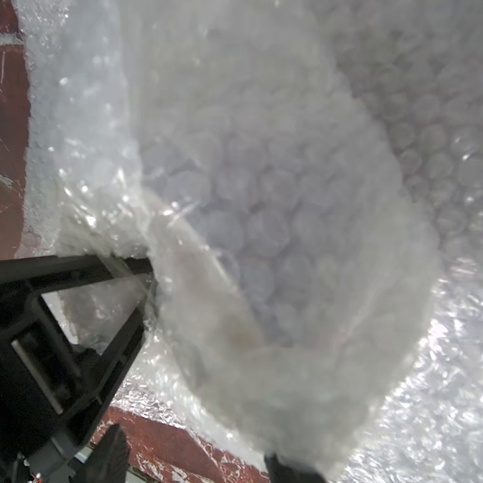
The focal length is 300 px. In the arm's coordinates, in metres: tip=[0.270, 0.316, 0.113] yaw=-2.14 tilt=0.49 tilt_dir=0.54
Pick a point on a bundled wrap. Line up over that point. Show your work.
Bundled wrap: pixel (475, 423)
Spot straight below the gripper: (272, 316)
Error right in the image ~ 0.102 m
Error up in the image ~ -0.033 m
Image right, in the arm's axes = (cos(yaw), sin(yaw)) = (cos(-2.14), sin(-2.14)) = (-0.539, -0.842)
Image up, in the arm's axes = (-sin(yaw), cos(yaw)) = (0.842, -0.539)
Move = error right * image right + error up * image up = 0.102 * (-0.539, -0.842) + (-0.033) * (0.842, -0.539) = (-0.083, -0.068) m
Target = tip + move = (0.270, 0.316) + (-0.083, -0.068) = (0.187, 0.248) m
Length of the move = sqrt((-0.083)**2 + (-0.068)**2) = 0.107 m
Lined up before moving (within 0.02 m)? 0.107 >= 0.02, so no
